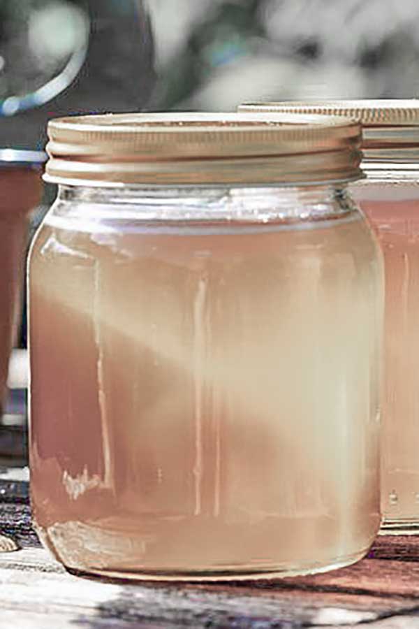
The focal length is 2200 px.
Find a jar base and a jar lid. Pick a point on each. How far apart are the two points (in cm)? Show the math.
Jar base: at (216, 573), depth ≈ 55.0 cm
Jar lid: at (204, 149), depth ≈ 53.6 cm
Offset across the image ≈ 10.5 cm
Depth offset = 55.0 - 53.6 = 1.4 cm
Distance = √(offset across the image² + depth offset²) = √(10.5² + 1.4²) = 10.6 cm
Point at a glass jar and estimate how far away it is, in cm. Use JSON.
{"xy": [203, 348], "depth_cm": 54.5}
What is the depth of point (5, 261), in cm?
67.2
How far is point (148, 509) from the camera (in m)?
0.549
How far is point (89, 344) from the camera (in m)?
0.553
